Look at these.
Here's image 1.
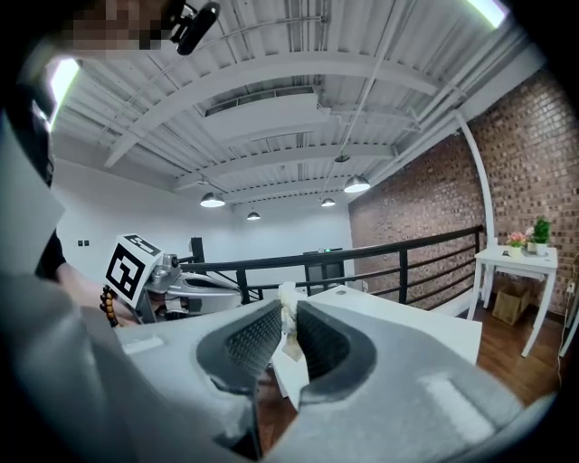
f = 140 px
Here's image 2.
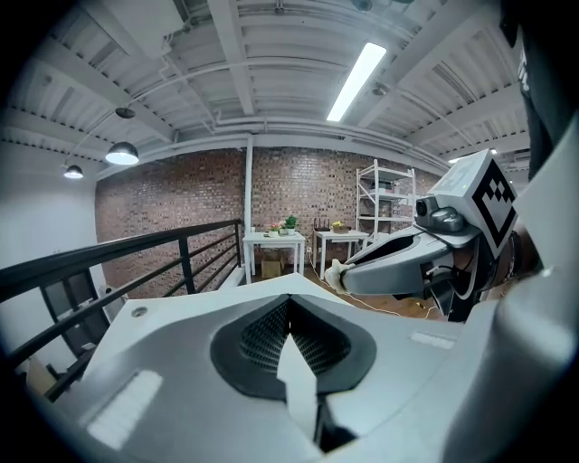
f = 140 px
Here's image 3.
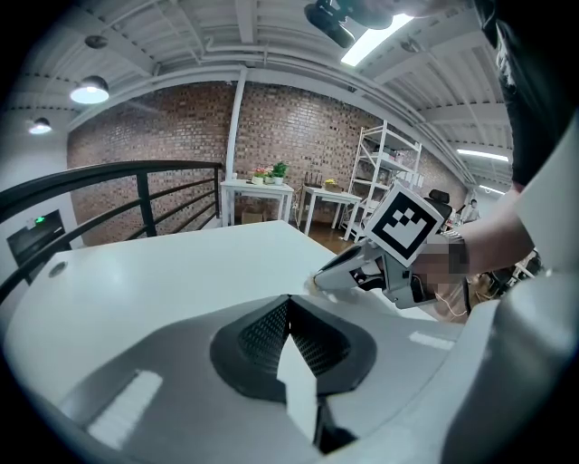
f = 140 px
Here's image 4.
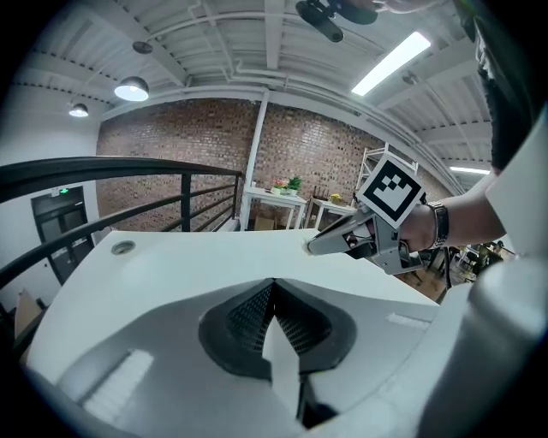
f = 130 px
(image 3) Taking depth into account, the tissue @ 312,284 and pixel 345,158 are two hundred seventy-one centimetres apart.
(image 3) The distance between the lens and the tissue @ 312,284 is twenty-four centimetres.
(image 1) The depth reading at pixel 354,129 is two hundred fourteen centimetres.
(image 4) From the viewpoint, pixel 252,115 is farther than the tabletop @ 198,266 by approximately one hundred eighty centimetres.
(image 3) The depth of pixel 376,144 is two hundred twenty-four centimetres.
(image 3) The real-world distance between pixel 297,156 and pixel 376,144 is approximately one hundred sixty-nine centimetres.
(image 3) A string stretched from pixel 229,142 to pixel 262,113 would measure seventy-three centimetres.
